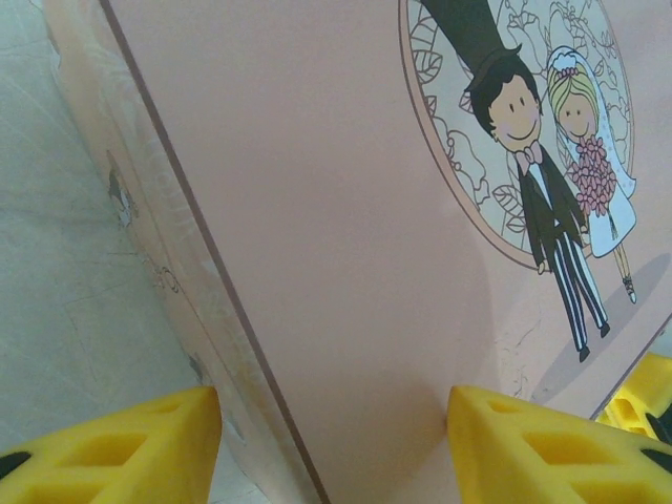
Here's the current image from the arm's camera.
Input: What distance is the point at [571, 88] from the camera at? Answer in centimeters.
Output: Approx. 13.6 cm.
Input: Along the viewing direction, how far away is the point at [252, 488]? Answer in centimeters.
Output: Approx. 15.6 cm.
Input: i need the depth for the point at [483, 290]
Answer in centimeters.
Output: Approx. 10.5 cm.
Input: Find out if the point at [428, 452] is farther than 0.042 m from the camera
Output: Yes.
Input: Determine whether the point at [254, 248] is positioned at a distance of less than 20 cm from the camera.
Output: Yes.
